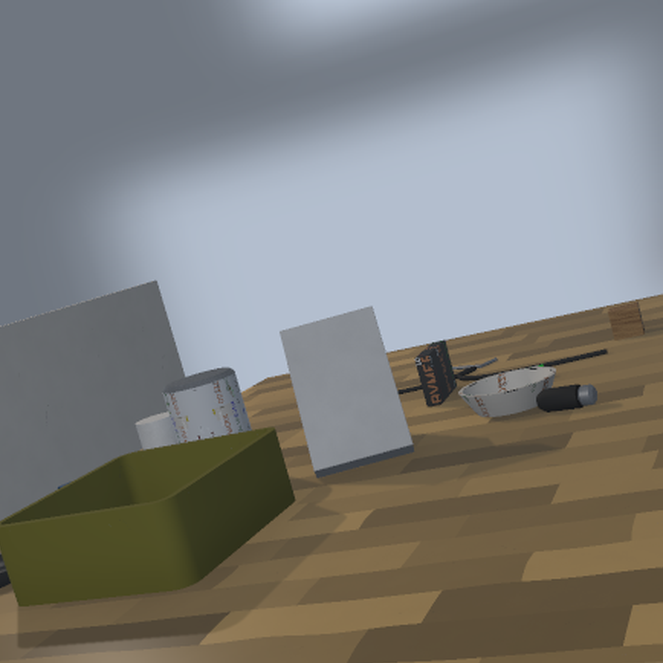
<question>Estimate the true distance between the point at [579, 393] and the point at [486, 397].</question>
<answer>~3.7 inches</answer>
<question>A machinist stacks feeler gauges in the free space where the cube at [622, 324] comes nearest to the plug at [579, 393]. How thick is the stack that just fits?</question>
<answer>~11.1 inches</answer>
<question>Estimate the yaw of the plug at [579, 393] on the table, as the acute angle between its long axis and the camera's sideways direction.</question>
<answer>~32 deg</answer>
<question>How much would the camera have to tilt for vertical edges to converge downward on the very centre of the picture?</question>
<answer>~84 deg</answer>
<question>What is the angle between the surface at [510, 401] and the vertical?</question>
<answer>~27 deg</answer>
